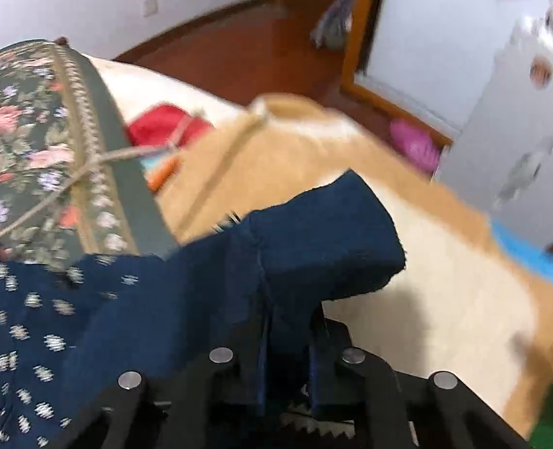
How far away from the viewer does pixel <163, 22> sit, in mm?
Depth: 1230 mm.

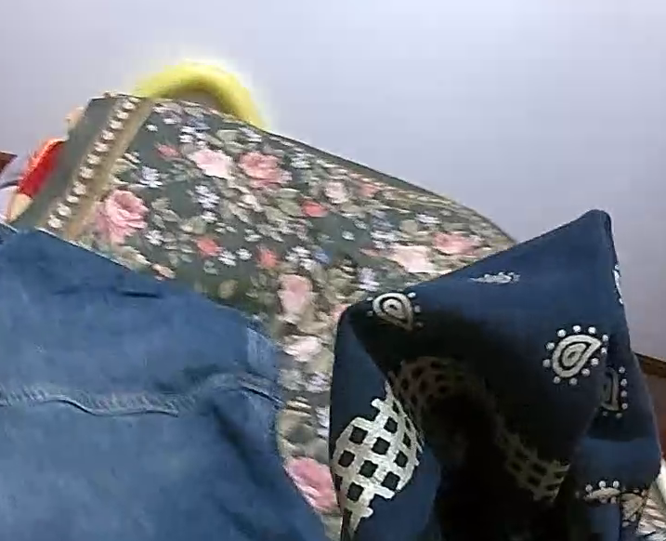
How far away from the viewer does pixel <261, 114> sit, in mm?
Depth: 1383 mm.

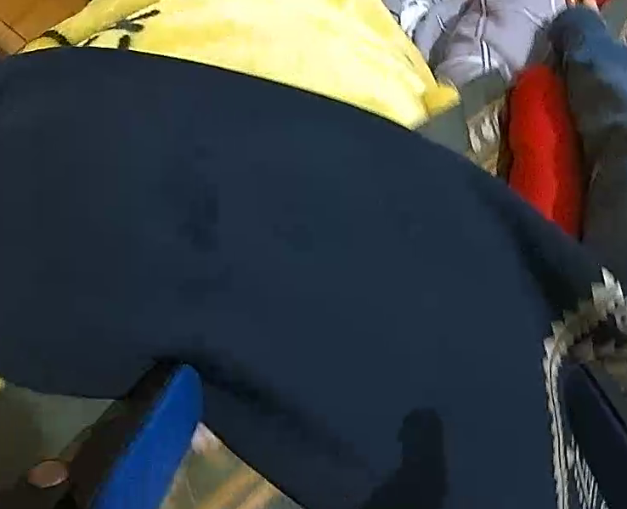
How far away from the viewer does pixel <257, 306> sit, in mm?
Depth: 125 mm.

